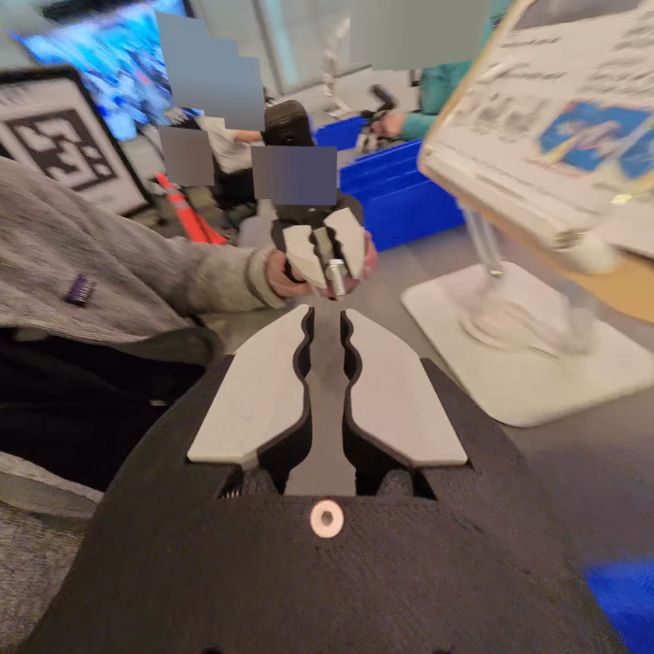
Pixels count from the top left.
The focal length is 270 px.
> Report the depth value at the spot at pixel column 626, row 335.
28.4cm
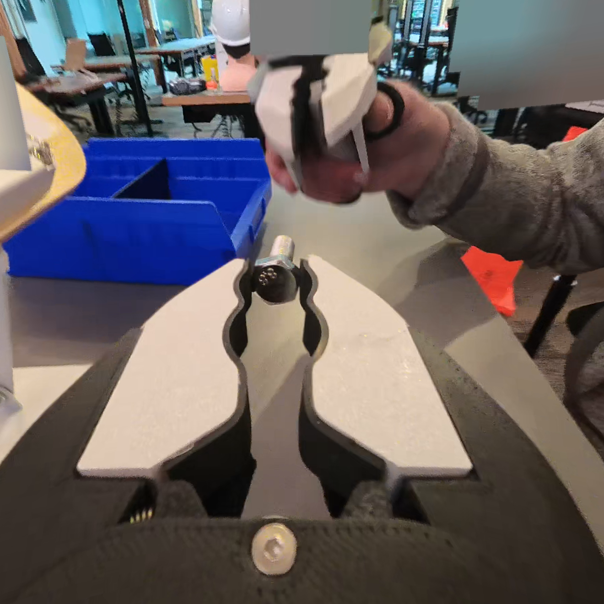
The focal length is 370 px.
> Report the depth value at the spot at pixel column 549, row 169.
40.7cm
